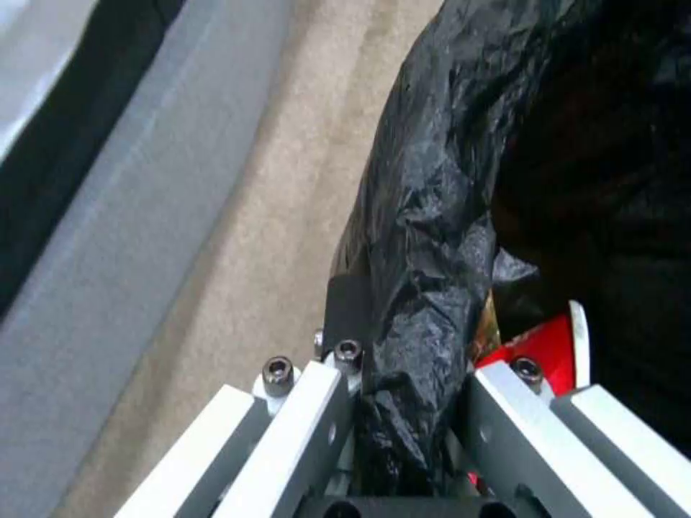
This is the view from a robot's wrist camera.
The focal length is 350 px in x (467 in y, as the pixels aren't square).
How far from the camera would you say pixel 385,439 is?
Maybe 8.5 centimetres.
For this image, determine the depth of pixel 258,34.
It's about 53.5 centimetres away.
Estimate depth: pixel 3,257.
Approximately 26.5 centimetres.
Verify: pixel 340,167 has smaller depth from the camera than pixel 394,347.
nope
